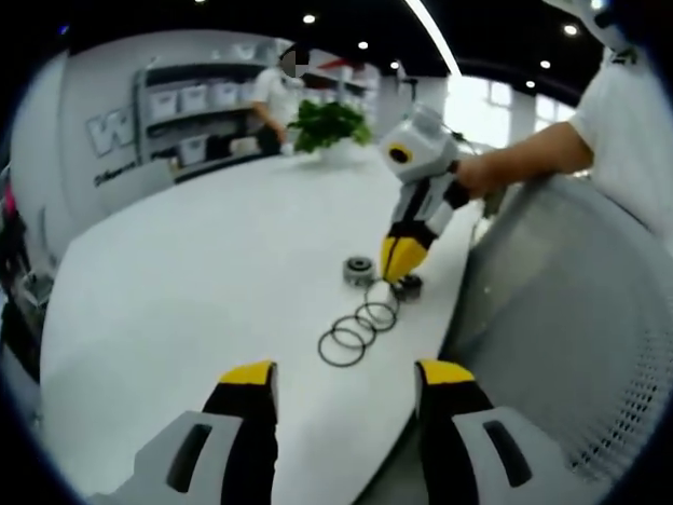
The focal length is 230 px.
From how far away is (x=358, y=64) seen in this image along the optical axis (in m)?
3.05

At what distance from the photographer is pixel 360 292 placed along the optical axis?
27.0 centimetres

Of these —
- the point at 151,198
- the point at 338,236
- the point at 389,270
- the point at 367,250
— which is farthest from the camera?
the point at 151,198

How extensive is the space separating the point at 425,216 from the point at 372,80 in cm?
458.3

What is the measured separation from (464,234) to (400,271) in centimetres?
27.0

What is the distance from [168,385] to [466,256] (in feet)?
1.44

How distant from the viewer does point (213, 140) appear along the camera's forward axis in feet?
6.28

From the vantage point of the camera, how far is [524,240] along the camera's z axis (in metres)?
0.23

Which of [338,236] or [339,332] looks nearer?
[339,332]

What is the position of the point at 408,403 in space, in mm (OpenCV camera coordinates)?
(59, 124, 153)

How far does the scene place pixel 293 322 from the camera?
0.23 meters

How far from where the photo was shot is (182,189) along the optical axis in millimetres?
821

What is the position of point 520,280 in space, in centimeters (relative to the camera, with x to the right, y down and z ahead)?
(22.4, 3.2, 21.2)

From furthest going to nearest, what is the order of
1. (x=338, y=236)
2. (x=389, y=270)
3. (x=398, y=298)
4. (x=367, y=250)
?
(x=338, y=236)
(x=367, y=250)
(x=398, y=298)
(x=389, y=270)

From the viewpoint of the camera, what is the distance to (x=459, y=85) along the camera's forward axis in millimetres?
3252

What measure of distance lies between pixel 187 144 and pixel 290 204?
6.664 ft

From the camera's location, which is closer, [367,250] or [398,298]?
[398,298]

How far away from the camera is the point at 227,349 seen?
19.8 cm

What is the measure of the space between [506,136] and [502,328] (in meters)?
4.90

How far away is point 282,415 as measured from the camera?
145mm

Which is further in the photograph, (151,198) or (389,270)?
(151,198)

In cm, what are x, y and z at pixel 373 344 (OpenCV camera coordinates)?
(3.6, 8.9, 20.7)

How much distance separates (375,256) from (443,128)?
202 mm
